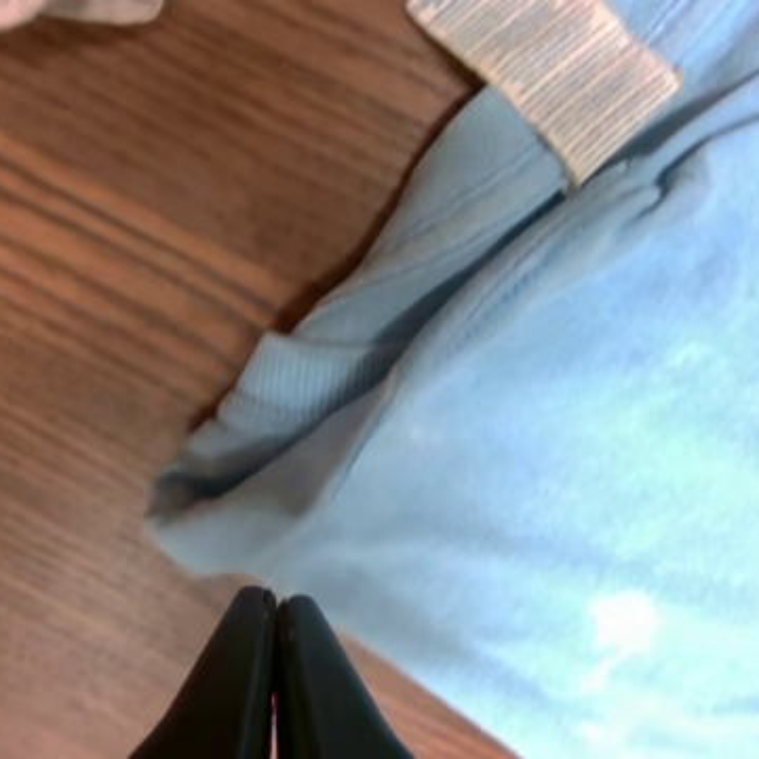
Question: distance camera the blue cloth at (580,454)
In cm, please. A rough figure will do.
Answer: around 14 cm

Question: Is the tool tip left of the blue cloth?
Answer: yes

